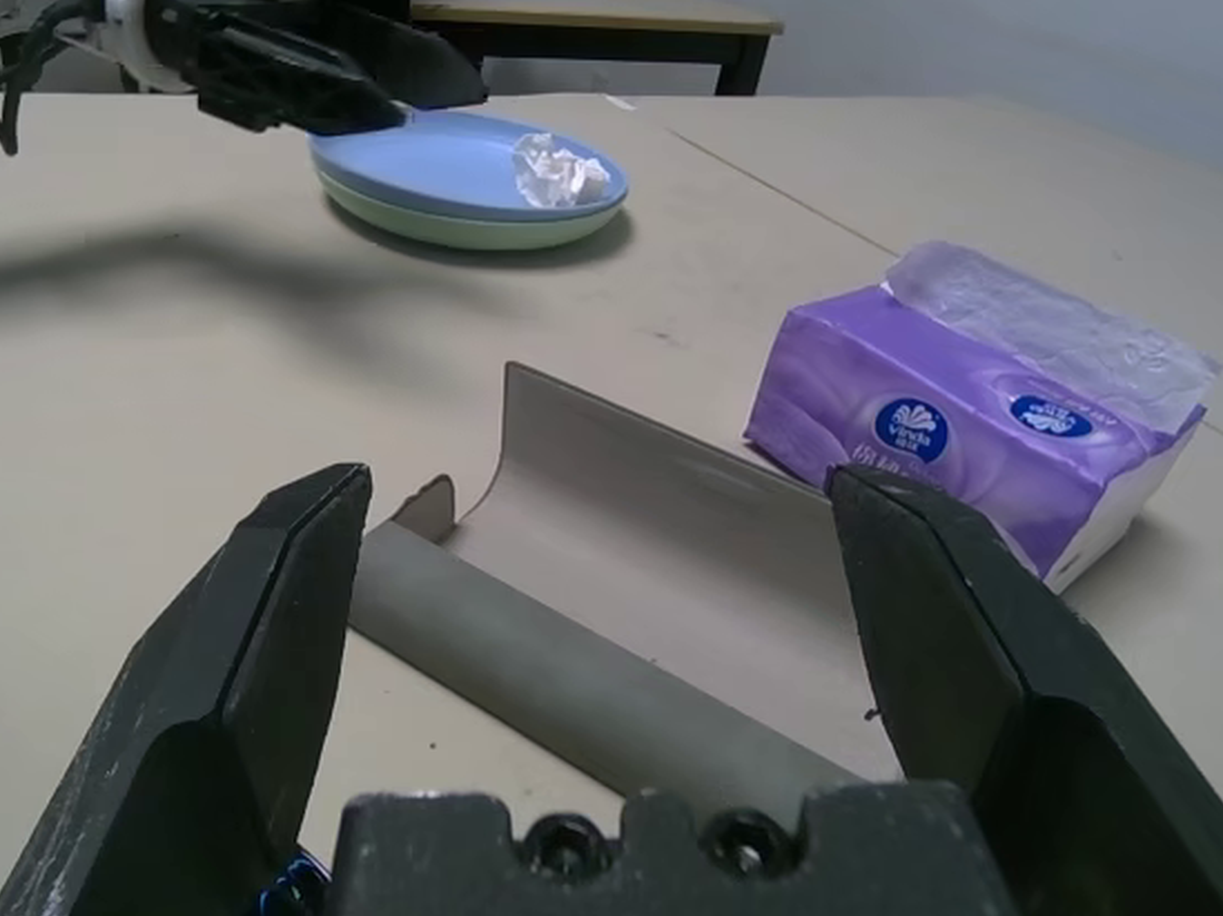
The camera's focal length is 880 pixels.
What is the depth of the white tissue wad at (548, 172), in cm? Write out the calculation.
Physical span ≈ 5.3 cm
Opposite edges: (516, 154), (595, 199)
Span in the image = √((595 − 516)² + (199 − 154)²) = 91 px
Distance = focal length × physical span / span in the image = 880 × 5.3 / 91 = 51.3 cm
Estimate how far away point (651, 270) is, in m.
0.498
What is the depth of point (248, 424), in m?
0.324
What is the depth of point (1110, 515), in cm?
27.9
